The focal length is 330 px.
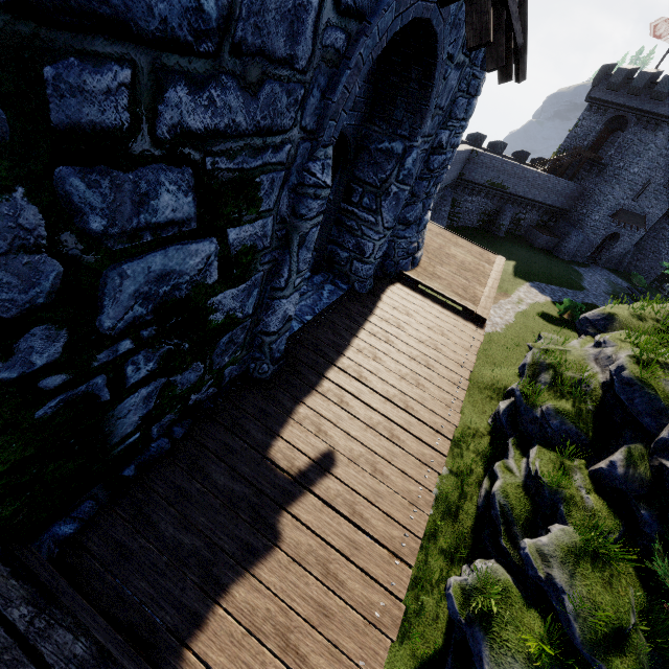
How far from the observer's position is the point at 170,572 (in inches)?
112

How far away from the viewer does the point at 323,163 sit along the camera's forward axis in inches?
126

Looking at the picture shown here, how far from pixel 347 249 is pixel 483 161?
31909mm

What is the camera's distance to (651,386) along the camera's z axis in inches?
374

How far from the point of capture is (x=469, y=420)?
1334 centimetres

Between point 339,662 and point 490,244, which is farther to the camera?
point 490,244

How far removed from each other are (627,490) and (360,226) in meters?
9.39

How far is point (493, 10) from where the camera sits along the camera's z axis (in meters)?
3.66

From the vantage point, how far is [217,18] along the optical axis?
5.78 feet

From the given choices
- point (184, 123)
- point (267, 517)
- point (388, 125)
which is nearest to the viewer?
point (184, 123)

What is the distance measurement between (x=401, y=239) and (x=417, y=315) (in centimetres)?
190

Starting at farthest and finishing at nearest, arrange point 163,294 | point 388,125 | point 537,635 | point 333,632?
point 537,635
point 388,125
point 333,632
point 163,294

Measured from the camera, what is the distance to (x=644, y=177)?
1336 inches

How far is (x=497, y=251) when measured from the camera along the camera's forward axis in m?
33.2

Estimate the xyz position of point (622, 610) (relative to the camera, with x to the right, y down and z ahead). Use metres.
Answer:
(5.82, 5.59, 6.77)

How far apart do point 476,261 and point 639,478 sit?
23.2ft

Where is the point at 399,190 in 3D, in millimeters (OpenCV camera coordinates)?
(1156, -2543, 5918)

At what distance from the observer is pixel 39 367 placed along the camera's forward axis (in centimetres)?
195

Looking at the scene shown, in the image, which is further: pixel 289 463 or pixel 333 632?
pixel 289 463

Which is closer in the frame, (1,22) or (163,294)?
(1,22)

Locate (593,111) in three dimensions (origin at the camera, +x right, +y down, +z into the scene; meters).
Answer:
(28.42, -24.52, 36.75)

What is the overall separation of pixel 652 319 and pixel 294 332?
17817 mm

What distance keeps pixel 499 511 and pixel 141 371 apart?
9.87 metres
